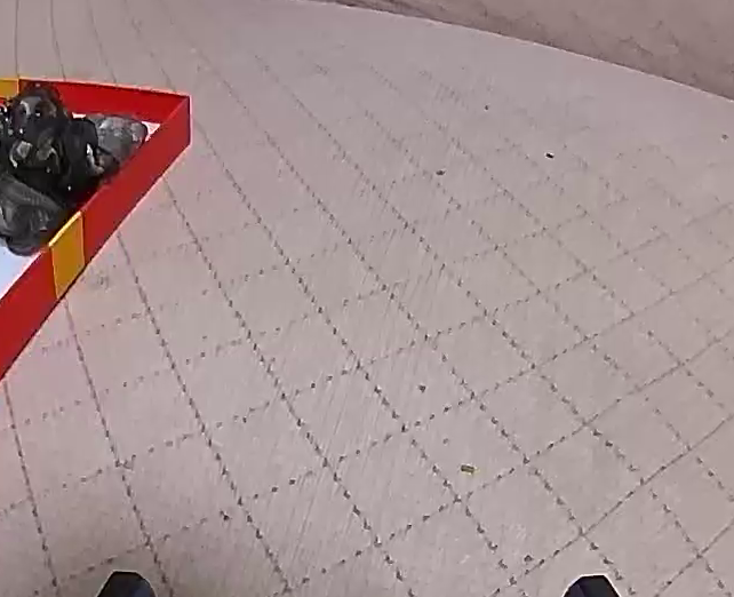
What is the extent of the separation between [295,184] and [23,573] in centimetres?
23.9

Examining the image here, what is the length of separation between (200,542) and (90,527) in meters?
0.037

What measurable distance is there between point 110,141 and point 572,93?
340 millimetres

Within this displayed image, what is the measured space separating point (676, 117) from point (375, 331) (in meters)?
0.345

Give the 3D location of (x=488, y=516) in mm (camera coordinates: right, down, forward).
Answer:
(42, 73, 227)

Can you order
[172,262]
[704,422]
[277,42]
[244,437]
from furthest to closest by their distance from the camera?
1. [277,42]
2. [172,262]
3. [704,422]
4. [244,437]

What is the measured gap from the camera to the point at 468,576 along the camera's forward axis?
208 millimetres

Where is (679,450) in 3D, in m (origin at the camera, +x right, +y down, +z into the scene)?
(0.125, 0.057, 0.255)

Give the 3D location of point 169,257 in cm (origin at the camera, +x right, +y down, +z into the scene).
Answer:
(-9.0, -2.0, 31.4)

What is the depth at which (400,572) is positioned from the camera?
20.8 cm

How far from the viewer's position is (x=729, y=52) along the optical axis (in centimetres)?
55.4

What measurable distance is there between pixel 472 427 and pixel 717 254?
203 millimetres

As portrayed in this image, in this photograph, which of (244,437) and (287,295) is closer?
(244,437)

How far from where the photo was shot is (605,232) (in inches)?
14.25

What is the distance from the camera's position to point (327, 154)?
0.392 metres

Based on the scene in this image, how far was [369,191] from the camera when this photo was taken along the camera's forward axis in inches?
14.45

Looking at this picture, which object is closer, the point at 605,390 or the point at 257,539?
the point at 257,539

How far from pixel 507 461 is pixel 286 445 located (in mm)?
80

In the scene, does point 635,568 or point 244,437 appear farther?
point 244,437

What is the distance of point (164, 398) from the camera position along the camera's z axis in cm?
25.2

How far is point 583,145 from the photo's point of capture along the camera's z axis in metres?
0.431

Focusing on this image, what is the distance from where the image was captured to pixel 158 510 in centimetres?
21.4

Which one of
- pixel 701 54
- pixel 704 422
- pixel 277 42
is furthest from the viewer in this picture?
pixel 701 54
